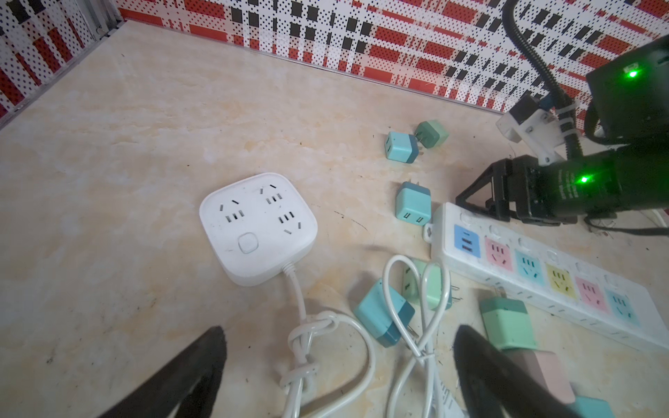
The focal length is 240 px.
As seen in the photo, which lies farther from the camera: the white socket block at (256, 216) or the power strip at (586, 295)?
The power strip
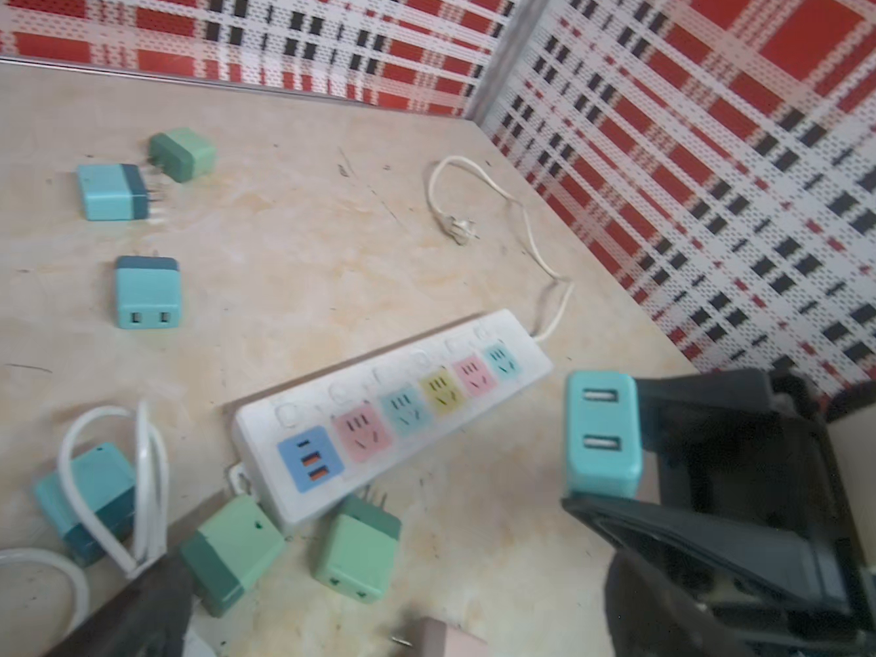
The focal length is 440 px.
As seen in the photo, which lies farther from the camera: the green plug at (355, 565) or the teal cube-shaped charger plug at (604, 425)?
The green plug
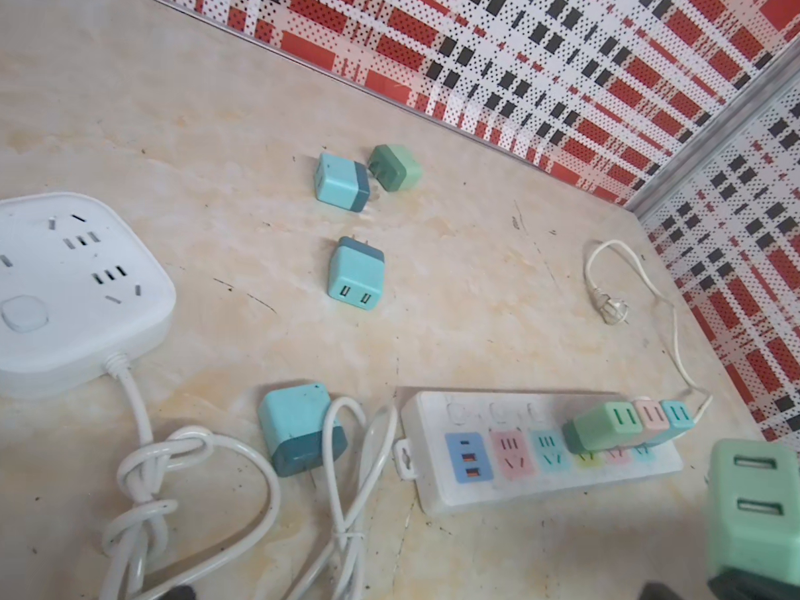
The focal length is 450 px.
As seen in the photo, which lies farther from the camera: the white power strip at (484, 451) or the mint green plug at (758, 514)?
The white power strip
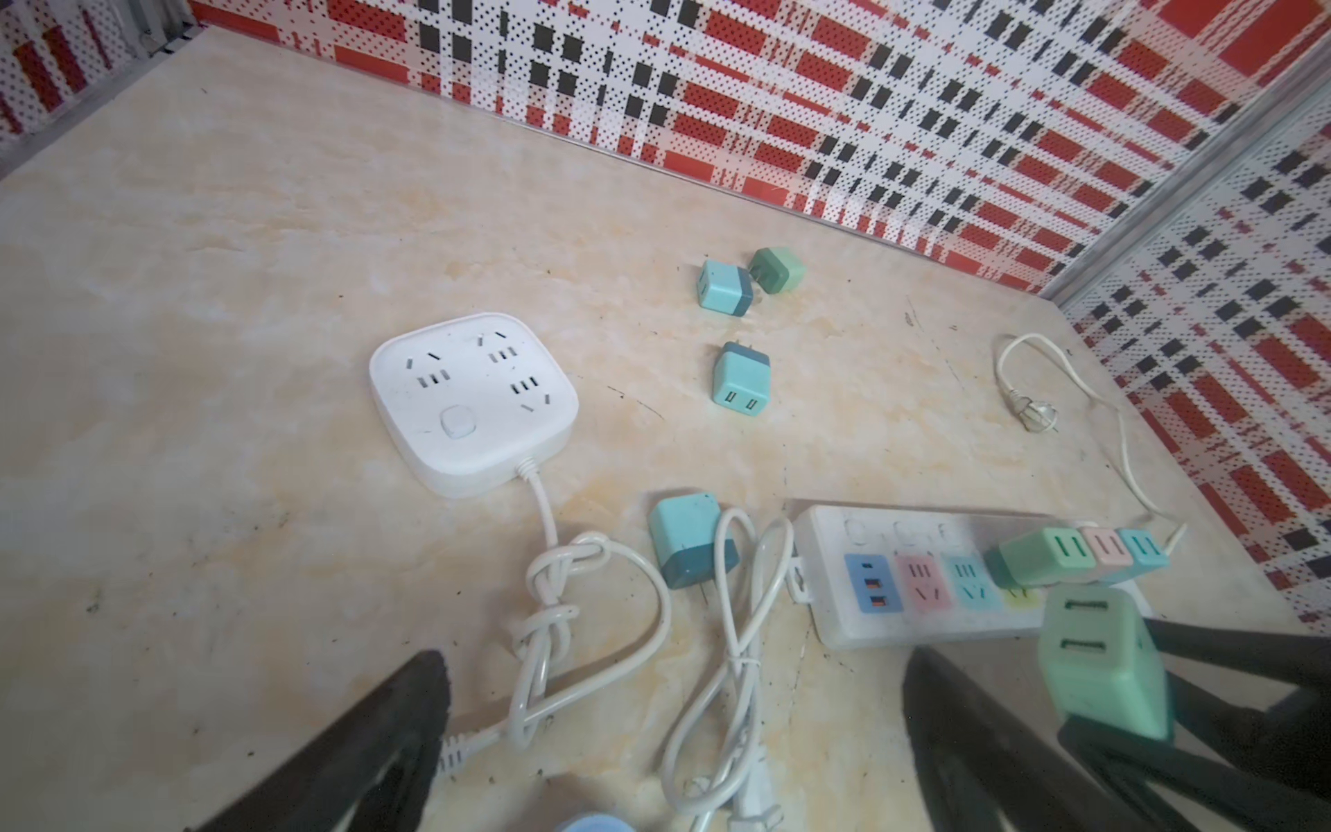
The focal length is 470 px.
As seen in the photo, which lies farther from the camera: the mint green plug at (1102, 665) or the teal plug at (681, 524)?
The teal plug
